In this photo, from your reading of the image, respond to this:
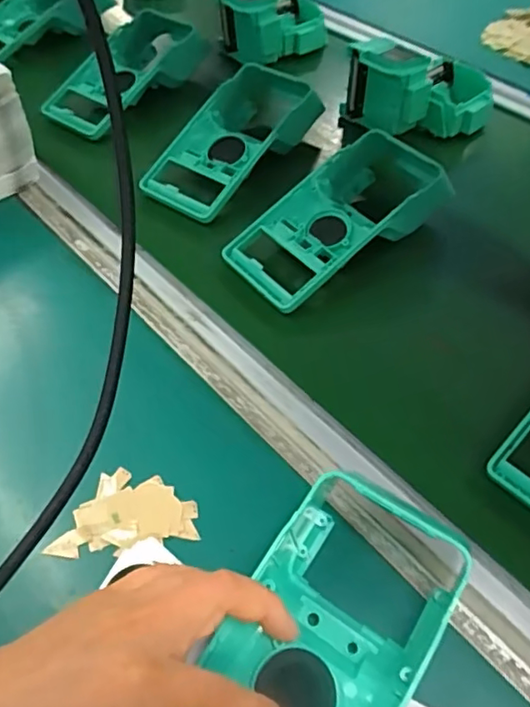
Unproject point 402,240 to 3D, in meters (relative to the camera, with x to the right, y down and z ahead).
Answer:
(0.112, -0.092, 0.475)

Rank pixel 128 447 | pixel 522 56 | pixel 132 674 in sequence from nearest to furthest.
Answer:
pixel 132 674 → pixel 128 447 → pixel 522 56

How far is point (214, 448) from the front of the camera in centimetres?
37.8

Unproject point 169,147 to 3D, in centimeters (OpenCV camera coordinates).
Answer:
(-8.6, -18.6, 52.3)

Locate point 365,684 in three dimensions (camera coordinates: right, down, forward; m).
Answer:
(0.044, 0.147, 0.263)

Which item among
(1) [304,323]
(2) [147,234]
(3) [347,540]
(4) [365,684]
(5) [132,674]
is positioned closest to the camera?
(5) [132,674]

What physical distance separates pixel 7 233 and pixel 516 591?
458 mm

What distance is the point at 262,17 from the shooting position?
60.6 centimetres

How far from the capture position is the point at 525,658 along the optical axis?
0.955 ft

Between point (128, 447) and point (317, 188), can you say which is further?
point (317, 188)

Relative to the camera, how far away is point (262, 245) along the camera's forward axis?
46.8 centimetres

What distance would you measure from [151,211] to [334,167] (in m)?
0.165

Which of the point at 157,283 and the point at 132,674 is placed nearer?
the point at 132,674

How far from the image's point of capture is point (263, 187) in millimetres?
542

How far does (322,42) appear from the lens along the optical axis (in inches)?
26.78

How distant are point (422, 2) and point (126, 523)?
2.944ft

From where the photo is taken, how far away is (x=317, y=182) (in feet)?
1.568

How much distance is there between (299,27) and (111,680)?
671 mm

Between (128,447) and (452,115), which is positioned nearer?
(128,447)

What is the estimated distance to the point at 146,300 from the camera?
43.4 cm

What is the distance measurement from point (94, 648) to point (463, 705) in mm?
165

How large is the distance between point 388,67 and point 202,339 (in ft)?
1.036

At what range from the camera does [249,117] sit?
0.584 m
